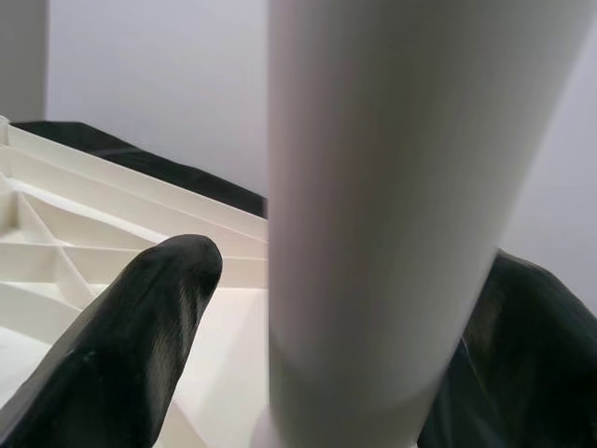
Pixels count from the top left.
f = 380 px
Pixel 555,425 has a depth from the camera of 6 cm.
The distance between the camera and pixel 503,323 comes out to 7 cm.
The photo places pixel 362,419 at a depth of 7 cm.
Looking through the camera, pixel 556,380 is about 6 cm away.
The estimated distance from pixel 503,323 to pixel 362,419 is 3 cm.
